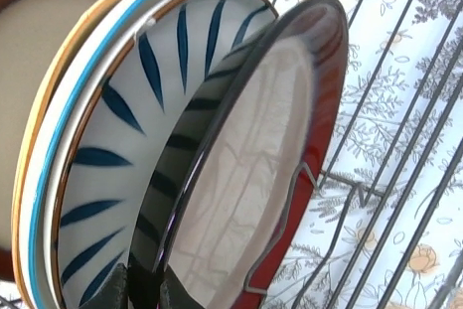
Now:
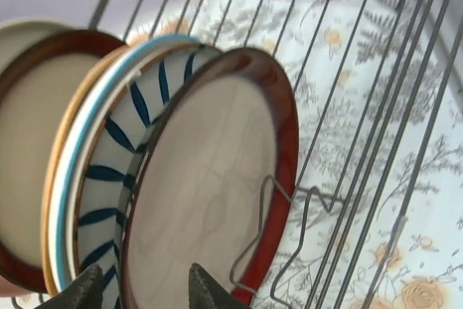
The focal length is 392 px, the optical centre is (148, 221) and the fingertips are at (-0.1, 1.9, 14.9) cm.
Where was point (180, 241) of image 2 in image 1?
[187, 230]
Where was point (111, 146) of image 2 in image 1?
[109, 121]
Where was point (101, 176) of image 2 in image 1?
[94, 160]
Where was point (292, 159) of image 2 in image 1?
[327, 139]
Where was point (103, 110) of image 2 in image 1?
[101, 70]
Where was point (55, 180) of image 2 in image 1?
[30, 162]
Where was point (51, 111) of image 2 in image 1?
[33, 63]
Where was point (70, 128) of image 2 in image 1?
[53, 93]
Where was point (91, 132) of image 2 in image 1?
[84, 100]
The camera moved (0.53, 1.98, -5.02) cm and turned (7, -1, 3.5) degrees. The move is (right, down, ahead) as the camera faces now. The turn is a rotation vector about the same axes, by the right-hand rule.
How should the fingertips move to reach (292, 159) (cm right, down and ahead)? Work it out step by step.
Same point in image 1: (327, 139)
Lens distortion: small
With the camera's turn undone = (327, 139) rotated by (-7, 1, -3.5) degrees = (328, 177)
Parallax in x = 328 − 292 = 36 px
Pixels from centre = 328 − 148 = 180 px
Depth = (focal length × move right − pixels from centre × move ahead) / parallax = (392 × 0.53 − 180 × (-5.02)) / 36 = (207.76 − (-903.6)) / 36 = 1111.36 / 36 = 30.9 cm
Right of the camera = (x − centre x) × depth / focal length = (292 − 148) × 30.9 / 392 = 11.4 cm
Down from the camera = (y − centre y) × depth / focal length = (159 − 221) × 30.9 / 392 = -4.9 cm
From the fingertips = (right, down, depth) − fingertips = (11.4, -4.9, 30.9) − (-0.1, 1.9, 14.9) = (11.5, -6.8, 16.0) cm
Is that point where the fingertips would close? no
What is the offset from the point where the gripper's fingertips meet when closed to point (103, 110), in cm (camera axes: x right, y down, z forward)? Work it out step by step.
Same point in image 1: (101, 70)
Lens distortion: small
With the camera's turn undone = (101, 70) rotated by (-7, 1, -3.5) degrees = (102, 126)
Parallax in y = 126 − 110 = 16 px
Pixels from centre = 126 − 221 = -95 px
Depth = (focal length × move down − pixels from centre × move ahead) / parallax = (392 × 1.98 − (-95) × (-5.02)) / 16 = (776.16 − 476.9) / 16 = 299.26 / 16 = 18.7 cm
Right of the camera = (x − centre x) × depth / focal length = (103 − 148) × 18.7 / 392 = -2.1 cm
Down from the camera = (y − centre y) × depth / focal length = (110 − 221) × 18.7 / 392 = -5.3 cm
From the fingertips = (right, down, depth) − fingertips = (-2.1, -5.3, 18.7) − (-0.1, 1.9, 14.9) = (-2.0, -7.2, 3.8) cm
Is that point where the fingertips would close? no
